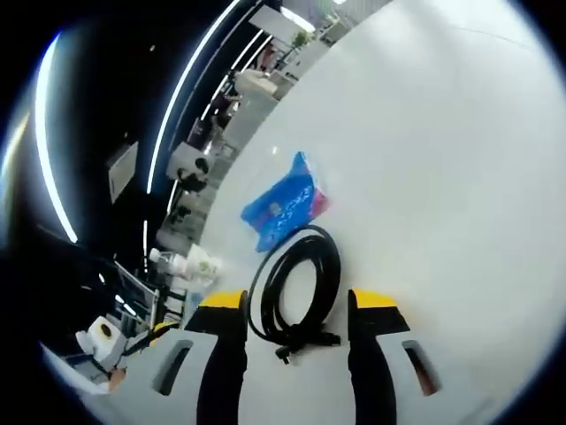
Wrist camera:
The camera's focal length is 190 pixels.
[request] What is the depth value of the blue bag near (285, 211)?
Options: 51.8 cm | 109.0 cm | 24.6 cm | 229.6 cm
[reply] 24.6 cm
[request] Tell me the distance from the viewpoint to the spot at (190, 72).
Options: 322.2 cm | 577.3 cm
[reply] 322.2 cm
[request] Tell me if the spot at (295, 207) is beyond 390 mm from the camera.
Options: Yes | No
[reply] No
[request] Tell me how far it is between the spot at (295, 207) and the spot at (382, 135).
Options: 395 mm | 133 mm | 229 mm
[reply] 133 mm
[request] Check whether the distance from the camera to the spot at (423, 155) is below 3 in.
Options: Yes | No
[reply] No
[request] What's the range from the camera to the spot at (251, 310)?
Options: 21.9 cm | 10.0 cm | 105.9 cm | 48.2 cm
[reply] 21.9 cm
